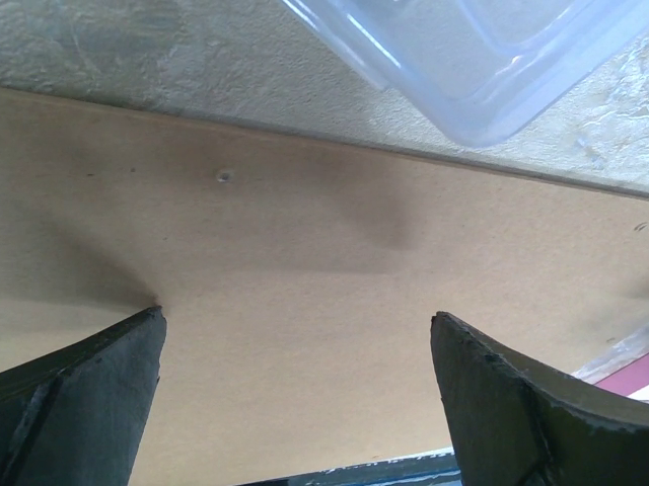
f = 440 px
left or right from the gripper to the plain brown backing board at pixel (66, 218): left
